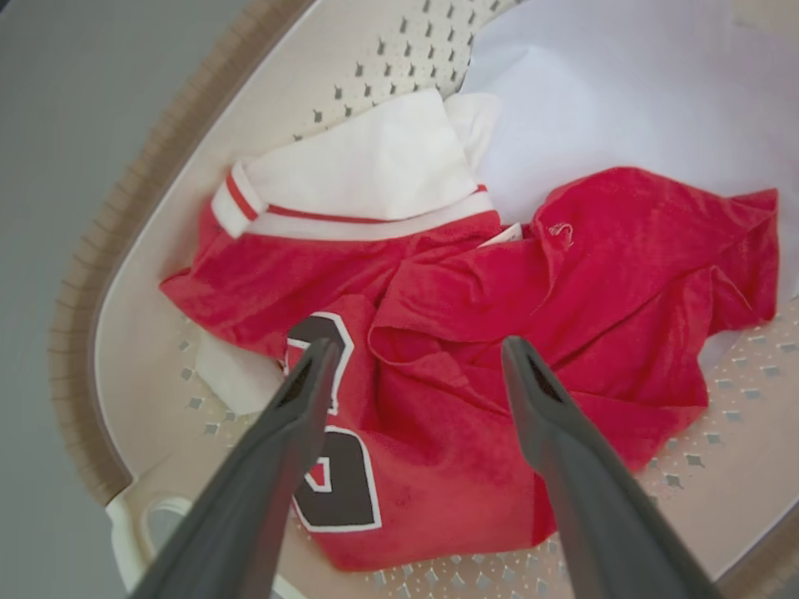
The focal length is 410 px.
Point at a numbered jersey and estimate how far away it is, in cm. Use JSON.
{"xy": [637, 271], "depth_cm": 18.3}
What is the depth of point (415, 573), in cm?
18.5
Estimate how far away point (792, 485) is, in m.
0.13
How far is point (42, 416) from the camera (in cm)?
29.5
